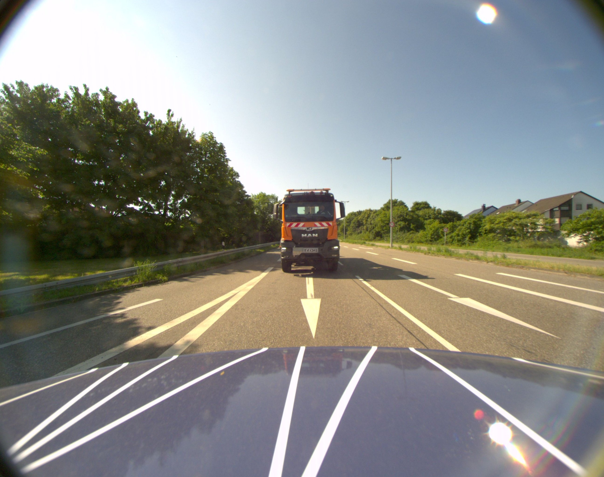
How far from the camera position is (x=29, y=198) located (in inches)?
305

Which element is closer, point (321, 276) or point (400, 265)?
point (321, 276)

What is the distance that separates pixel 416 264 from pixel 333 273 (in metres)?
5.34

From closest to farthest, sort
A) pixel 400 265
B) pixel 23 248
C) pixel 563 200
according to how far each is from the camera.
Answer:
pixel 400 265 → pixel 23 248 → pixel 563 200

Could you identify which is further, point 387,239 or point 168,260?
point 387,239

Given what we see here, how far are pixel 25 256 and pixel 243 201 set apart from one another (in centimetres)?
1867

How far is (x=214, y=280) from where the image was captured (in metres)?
8.79

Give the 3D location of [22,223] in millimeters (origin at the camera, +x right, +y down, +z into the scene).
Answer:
(-19747, -1195, 14945)

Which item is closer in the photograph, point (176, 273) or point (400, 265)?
point (176, 273)

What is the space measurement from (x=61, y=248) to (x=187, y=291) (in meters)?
15.3

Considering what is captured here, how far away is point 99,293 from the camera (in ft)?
21.0

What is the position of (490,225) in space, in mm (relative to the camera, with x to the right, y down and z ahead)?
(23984, -1953, 27194)

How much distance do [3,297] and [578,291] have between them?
578 inches

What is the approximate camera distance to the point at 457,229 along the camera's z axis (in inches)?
1305

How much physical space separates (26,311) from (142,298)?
2.18 m

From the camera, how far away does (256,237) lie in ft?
130

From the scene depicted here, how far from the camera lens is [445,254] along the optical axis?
551 inches

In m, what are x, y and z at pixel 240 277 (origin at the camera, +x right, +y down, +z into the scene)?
(-2.76, 1.60, 9.32)

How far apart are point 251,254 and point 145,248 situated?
28.2 feet

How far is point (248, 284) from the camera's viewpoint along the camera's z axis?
7872 millimetres

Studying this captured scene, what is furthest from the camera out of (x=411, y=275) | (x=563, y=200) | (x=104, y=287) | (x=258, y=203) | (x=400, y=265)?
(x=563, y=200)

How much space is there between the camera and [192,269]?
31.5 ft

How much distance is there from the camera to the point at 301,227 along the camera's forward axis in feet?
27.1
